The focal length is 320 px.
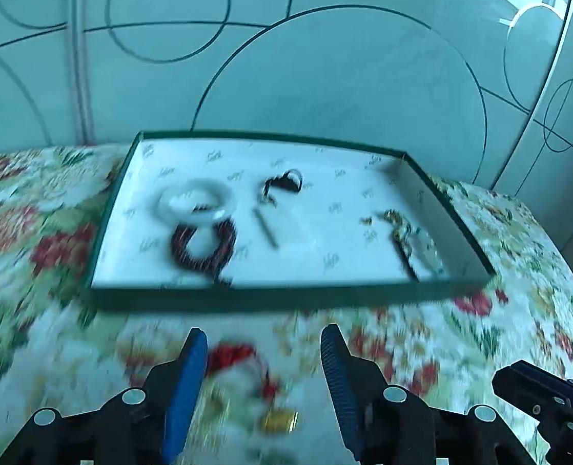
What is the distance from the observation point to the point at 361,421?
6.8 centimetres

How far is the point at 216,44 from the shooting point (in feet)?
1.063

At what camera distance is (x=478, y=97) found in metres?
0.402

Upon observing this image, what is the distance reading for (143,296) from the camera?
17.3 centimetres

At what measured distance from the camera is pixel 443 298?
9.88 inches

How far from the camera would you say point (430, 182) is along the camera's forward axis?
34.5 cm

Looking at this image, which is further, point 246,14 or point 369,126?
point 369,126

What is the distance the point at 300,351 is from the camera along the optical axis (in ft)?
0.645

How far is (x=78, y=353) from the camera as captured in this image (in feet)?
0.517

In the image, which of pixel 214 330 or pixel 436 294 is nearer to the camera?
pixel 214 330

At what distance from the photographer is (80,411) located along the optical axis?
13.1 cm

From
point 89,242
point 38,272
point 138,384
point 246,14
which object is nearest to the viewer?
point 138,384

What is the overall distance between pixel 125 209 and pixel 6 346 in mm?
158

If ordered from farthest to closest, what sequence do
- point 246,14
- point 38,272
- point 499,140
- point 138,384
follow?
point 499,140 > point 246,14 > point 38,272 > point 138,384

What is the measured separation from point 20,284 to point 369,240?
31.0 centimetres

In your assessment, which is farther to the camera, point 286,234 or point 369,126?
point 369,126

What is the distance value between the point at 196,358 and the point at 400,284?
0.538 feet

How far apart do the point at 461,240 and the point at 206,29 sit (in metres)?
0.370

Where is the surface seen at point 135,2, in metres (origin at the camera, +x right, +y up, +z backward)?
(-0.169, 0.277, -0.264)

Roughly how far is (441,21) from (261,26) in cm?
24.5

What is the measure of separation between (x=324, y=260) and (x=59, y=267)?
0.219 meters

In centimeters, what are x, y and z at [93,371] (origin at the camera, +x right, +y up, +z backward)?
(-11.8, -8.4, -15.3)

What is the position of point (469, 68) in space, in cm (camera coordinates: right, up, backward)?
(27.9, 25.3, -36.9)
